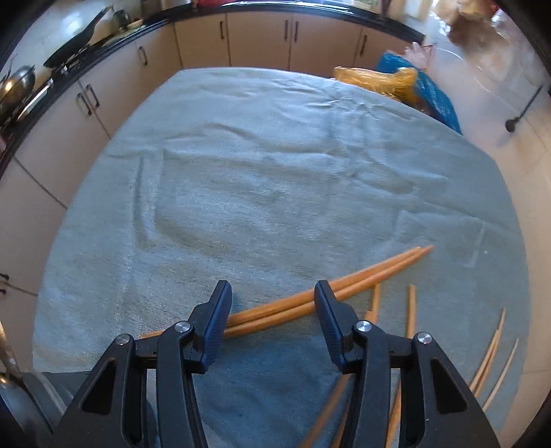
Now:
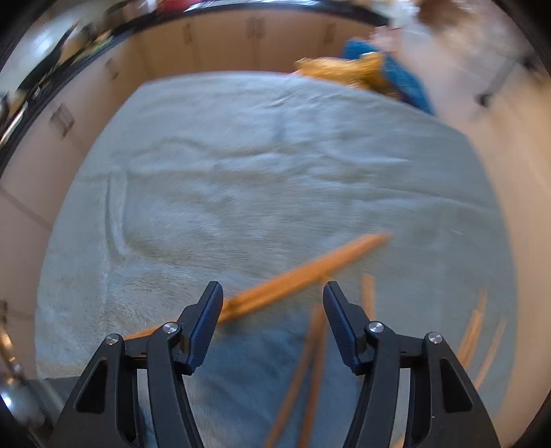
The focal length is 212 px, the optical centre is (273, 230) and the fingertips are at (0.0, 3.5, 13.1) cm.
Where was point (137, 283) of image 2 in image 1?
[167, 274]
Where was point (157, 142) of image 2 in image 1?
[198, 126]
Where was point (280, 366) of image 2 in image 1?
[322, 376]
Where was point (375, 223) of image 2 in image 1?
[419, 235]
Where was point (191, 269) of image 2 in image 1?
[235, 265]
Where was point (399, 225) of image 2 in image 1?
[440, 240]
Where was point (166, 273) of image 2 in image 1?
[205, 266]
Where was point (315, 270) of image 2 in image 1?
[366, 277]
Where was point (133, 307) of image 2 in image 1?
[160, 301]
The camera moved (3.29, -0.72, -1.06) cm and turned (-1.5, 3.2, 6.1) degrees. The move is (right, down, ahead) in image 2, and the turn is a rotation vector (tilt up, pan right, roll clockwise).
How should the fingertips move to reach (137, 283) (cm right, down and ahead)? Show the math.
Same point in image 1: (167, 274)
Lens distortion: too large to triangulate
Depth by eye ≈ 15.4 cm
Right of the camera ≈ -12.0 cm
Down from the camera ≈ 4.6 cm
Offset = (right, down, depth) - fingertips = (-12.0, 4.6, 15.4) - (0.0, 3.5, 13.1) = (-12.0, 1.1, 2.3) cm
If I closed now, would that point be between the fingertips? no
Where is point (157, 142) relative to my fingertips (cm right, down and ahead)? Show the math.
Same point in image 1: (198, 126)
Lens distortion: too large to triangulate
Depth by eye ≈ 21.8 cm
Right of the camera ≈ -14.3 cm
Down from the camera ≈ -11.0 cm
Offset = (right, down, depth) - fingertips = (-14.3, -11.0, 21.8) - (0.0, 3.5, 13.1) = (-14.3, -14.5, 8.7) cm
If I closed now, would that point be between the fingertips? no
